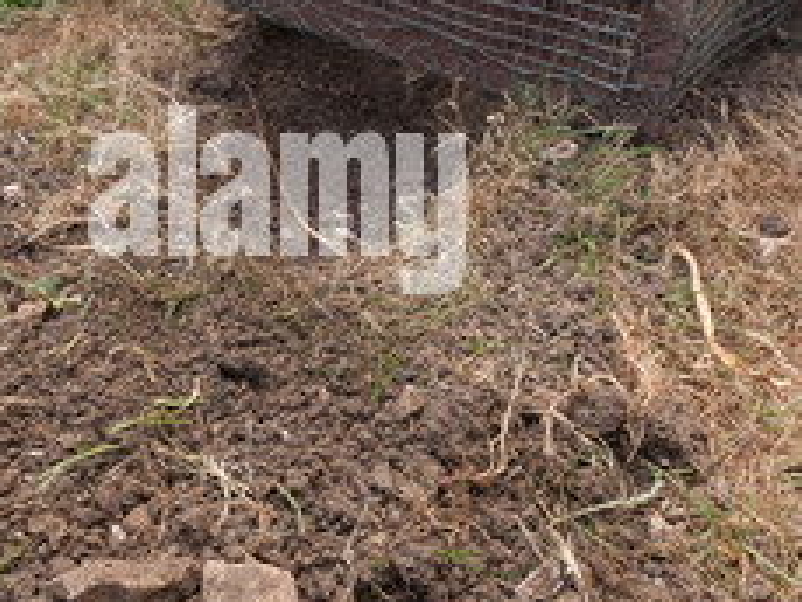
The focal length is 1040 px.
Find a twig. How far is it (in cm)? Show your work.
Position in the image: (705, 309)
Endpoints: (681, 246), (730, 369)
Size in pixels = √((730 − 681)² + (369 − 246)²) = 132 px
True size ≈ 9.0 cm
Distance = focal length × true size ÷ size in pixels = 1040 × 9.0 ÷ 132 = 70.9 cm
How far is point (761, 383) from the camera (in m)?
0.694
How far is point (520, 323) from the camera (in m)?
0.715
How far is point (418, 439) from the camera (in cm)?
63.7
